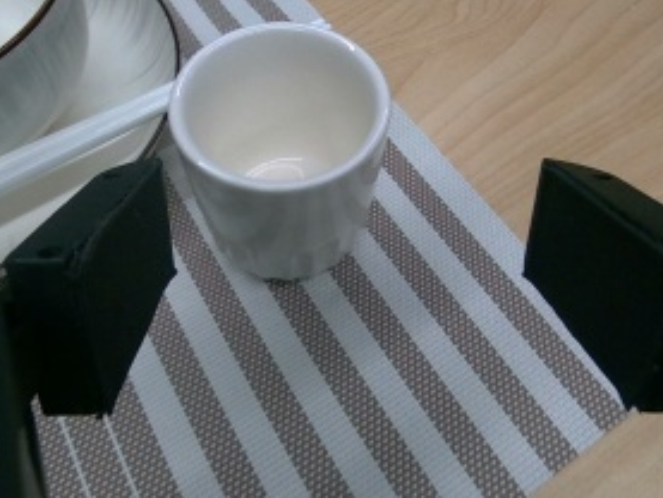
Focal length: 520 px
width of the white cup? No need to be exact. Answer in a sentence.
The physical width of the white cup comes out to 6 cm.
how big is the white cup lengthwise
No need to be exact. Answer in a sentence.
The length of the white cup is about 9 cm.
